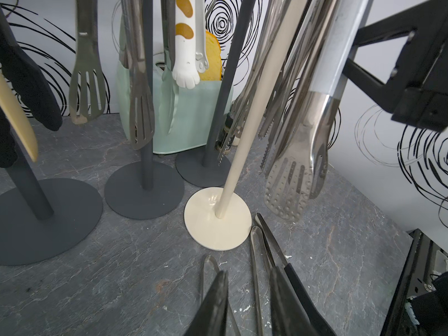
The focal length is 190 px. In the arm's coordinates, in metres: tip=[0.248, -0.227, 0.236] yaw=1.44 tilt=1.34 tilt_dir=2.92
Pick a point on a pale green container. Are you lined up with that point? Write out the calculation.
Pale green container: at (192, 104)
Where the gripper would land, going straight down: below the picture
Gap right in the picture ~ -0.086 m
Gap up in the picture ~ 0.351 m
Picture right, in the arm's axes = (cos(yaw), sin(yaw)) = (cos(1.44), sin(1.44)) = (0.130, 0.991)
Picture up, in the arm's axes = (-sin(yaw), cos(yaw)) = (-0.991, 0.130)
Move = gap right * picture right + gap up * picture up = -0.086 * (0.130, 0.991) + 0.351 * (-0.991, 0.130) = (-0.359, -0.040) m
Goal = tip + move = (0.248, -0.227) + (-0.359, -0.040) = (-0.111, -0.267) m
Length of the move = sqrt((-0.359)**2 + (-0.040)**2) = 0.361 m
Lined up (within 0.02 m)? 0.361 >= 0.02, so no
